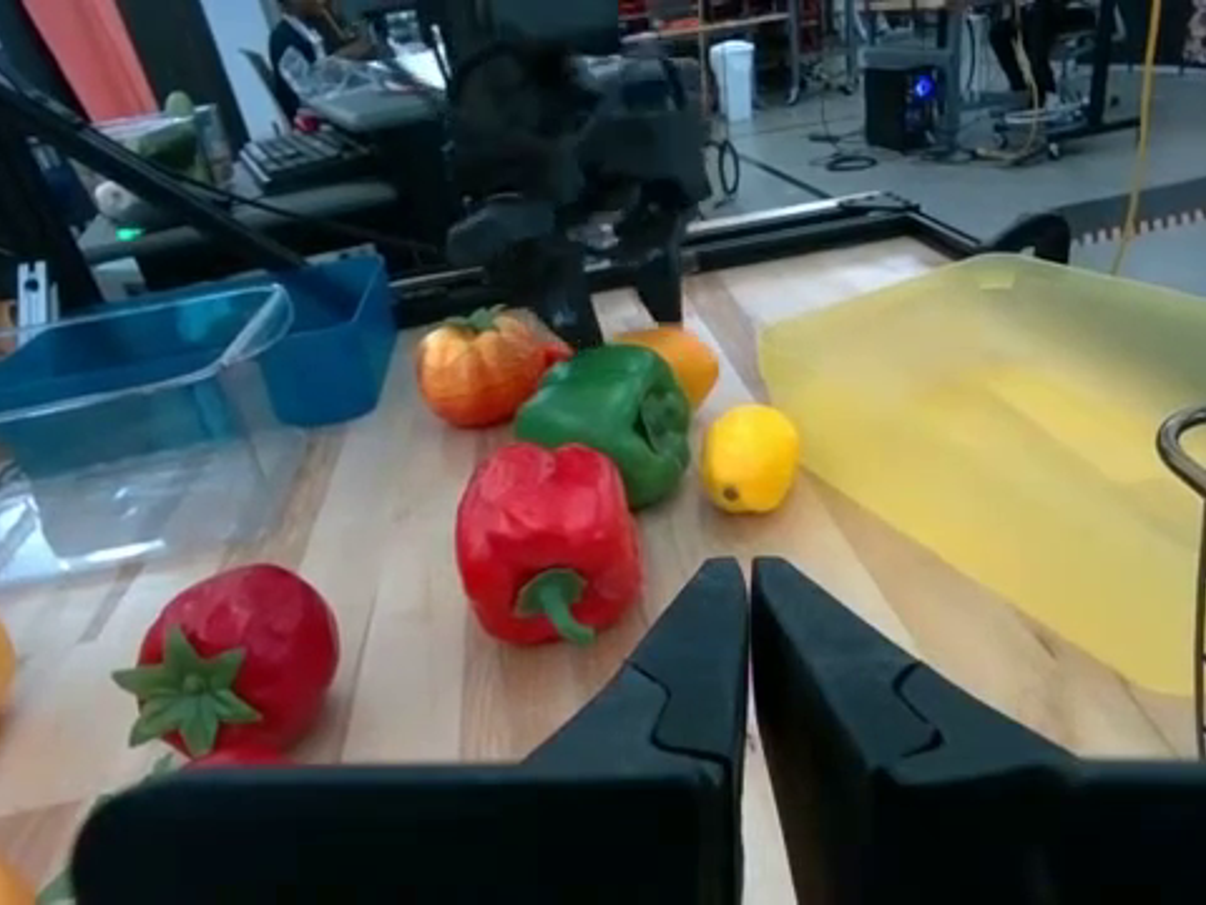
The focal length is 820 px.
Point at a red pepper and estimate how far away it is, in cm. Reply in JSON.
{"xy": [548, 564], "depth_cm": 30.6}
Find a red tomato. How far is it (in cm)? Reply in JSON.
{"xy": [232, 677], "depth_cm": 27.1}
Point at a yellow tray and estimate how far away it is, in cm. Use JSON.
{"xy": [978, 390], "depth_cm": 47.9}
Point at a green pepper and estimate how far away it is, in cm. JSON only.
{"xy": [611, 405], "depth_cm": 38.3}
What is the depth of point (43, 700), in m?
0.350
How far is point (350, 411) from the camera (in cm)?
56.6
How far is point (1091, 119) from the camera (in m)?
4.136
